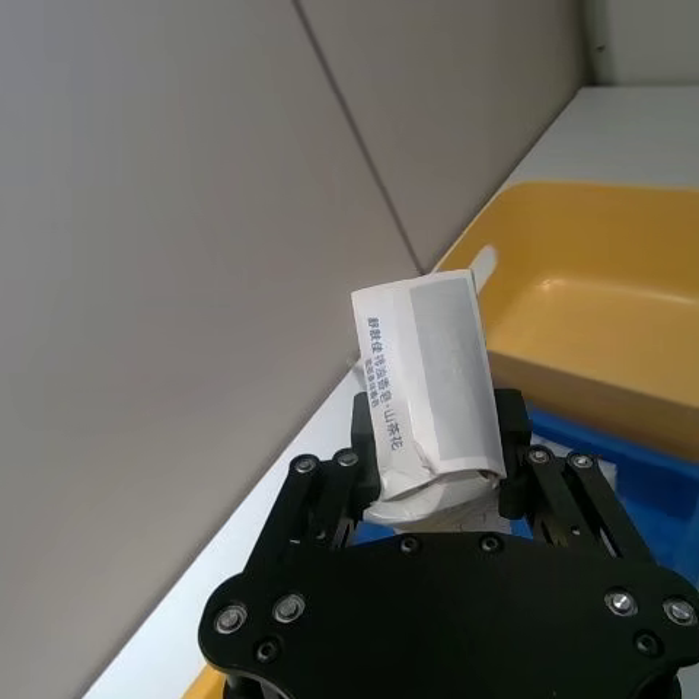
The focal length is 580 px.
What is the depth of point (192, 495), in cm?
49.6
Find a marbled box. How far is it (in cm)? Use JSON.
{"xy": [424, 366], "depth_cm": 15.5}
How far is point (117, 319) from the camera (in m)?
0.399
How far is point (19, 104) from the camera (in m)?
0.327
